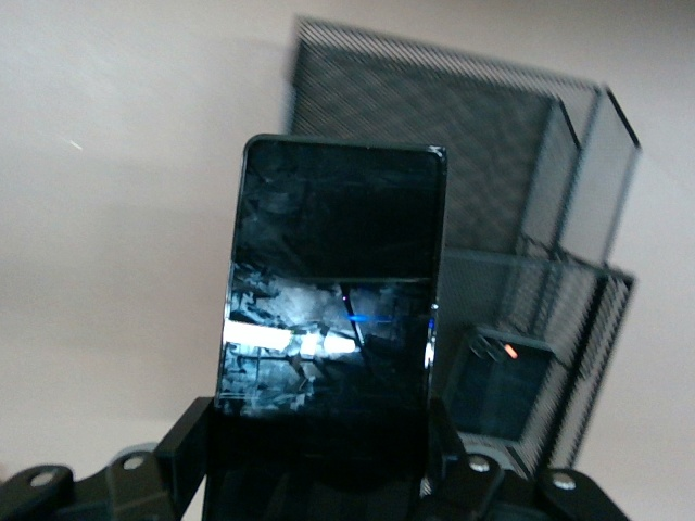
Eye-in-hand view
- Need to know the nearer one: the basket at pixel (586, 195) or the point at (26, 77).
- Going with the point at (26, 77).
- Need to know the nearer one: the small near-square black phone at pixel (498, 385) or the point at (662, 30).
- Going with the small near-square black phone at pixel (498, 385).
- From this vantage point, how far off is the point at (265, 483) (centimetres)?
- Somewhere near 14.5 centimetres.
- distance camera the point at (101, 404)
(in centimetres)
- 40.8 centimetres or so.
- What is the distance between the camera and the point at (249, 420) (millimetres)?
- Somewhere near 145 millimetres.
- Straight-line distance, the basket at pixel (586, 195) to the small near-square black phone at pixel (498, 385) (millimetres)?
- Looks like 239 millimetres.
